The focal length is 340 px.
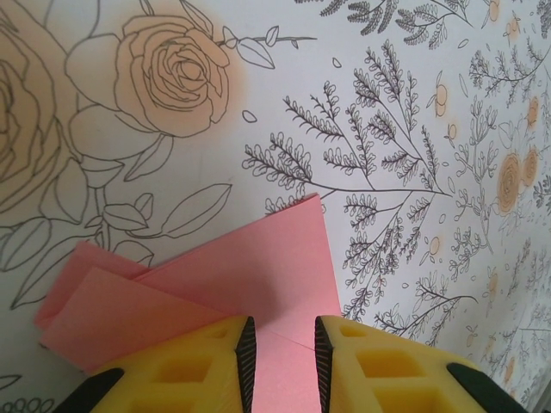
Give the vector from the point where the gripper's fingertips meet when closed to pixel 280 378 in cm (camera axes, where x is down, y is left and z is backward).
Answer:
(2.0, 0.1, -1.3)

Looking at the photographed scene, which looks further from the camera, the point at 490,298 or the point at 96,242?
the point at 490,298

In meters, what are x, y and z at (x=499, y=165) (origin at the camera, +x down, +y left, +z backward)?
(-0.025, -0.134, -0.201)

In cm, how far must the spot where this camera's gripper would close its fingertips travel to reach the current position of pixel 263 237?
2.7

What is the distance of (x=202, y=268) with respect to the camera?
0.084 m

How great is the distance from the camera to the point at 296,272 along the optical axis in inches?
4.14

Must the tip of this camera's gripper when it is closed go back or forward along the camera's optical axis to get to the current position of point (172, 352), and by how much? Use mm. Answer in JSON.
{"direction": "back", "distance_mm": 23}

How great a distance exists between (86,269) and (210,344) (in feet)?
0.099

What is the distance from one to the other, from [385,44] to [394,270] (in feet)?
0.291

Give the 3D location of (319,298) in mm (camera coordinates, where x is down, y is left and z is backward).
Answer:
(31, -14, -114)

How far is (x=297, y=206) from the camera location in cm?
10.2

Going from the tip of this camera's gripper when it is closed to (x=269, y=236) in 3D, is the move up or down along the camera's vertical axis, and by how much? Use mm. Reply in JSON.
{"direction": "up", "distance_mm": 26}

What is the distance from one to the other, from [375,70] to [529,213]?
0.700 feet

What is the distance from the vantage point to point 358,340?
7.3 centimetres

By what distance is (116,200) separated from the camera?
7.0 cm

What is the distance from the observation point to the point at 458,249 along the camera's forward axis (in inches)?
7.04

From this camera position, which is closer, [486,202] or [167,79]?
[167,79]

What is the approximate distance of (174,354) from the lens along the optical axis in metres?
0.070

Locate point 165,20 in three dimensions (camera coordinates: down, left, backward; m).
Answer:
(-0.040, 0.024, -0.071)

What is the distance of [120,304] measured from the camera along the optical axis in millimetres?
72

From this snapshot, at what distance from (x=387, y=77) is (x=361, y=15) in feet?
0.079

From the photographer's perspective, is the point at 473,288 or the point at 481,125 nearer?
the point at 481,125

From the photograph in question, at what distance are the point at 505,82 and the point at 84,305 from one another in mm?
229

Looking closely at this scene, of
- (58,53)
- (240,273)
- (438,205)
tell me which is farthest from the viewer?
(438,205)

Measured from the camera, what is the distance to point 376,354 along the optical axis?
0.070m

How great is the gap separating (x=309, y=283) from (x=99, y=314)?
6.2 cm

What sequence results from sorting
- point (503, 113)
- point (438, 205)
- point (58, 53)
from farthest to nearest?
1. point (503, 113)
2. point (438, 205)
3. point (58, 53)
